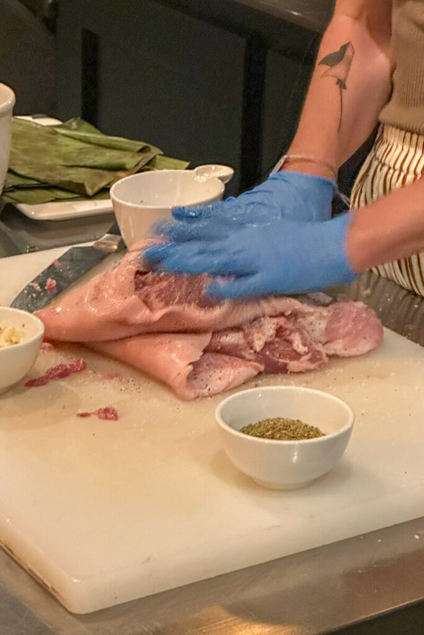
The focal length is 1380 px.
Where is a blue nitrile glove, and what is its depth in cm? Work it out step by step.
Pixel: (264, 257)
Edges: (151, 263), (346, 253)
Span in pixels = √((346 - 151)² + (263 - 253)²) = 195 px
Actual span ≈ 19.8 cm
Depth = focal length × actual span / span in pixels = 1380 × 19.8 / 195 = 140.1 cm
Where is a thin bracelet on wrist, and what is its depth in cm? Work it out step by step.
Pixel: (305, 159)
Edges: (279, 160), (335, 168)
Span in pixels = √((335 - 279)² + (168 - 160)²) = 57 px
Actual span ≈ 6.7 cm
Depth = focal length × actual span / span in pixels = 1380 × 6.7 / 57 = 162.2 cm
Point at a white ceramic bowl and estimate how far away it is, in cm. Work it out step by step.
Pixel: (284, 453)
Edges: (219, 431), (349, 435)
Span in pixels = √((349 - 219)² + (435 - 431)²) = 130 px
Actual span ≈ 11.1 cm
Depth = focal length × actual span / span in pixels = 1380 × 11.1 / 130 = 117.8 cm
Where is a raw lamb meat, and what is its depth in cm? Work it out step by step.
Pixel: (205, 329)
Edges: (37, 312), (375, 345)
Span in pixels = √((375 - 37)² + (345 - 312)²) = 340 px
Actual span ≈ 34.5 cm
Depth = focal length × actual span / span in pixels = 1380 × 34.5 / 340 = 140.0 cm
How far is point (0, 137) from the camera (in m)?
1.70
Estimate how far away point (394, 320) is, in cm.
153.0
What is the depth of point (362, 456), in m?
1.25
